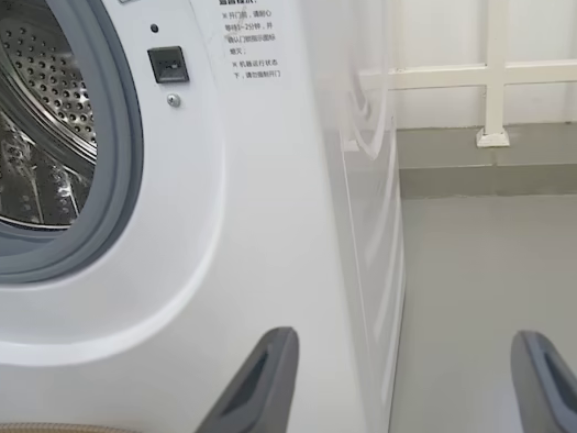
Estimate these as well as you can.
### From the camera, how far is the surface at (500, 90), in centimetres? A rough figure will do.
Around 101 centimetres.

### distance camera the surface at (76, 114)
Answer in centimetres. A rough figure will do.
I'd say 71 centimetres.

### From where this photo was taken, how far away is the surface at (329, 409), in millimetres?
The camera is 446 millimetres from the surface at (329, 409).

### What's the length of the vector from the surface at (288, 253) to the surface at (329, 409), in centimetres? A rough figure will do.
The distance is about 16 centimetres.

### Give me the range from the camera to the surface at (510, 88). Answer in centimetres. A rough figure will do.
It's 114 centimetres away.

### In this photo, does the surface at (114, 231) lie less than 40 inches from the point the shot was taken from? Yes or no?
Yes.

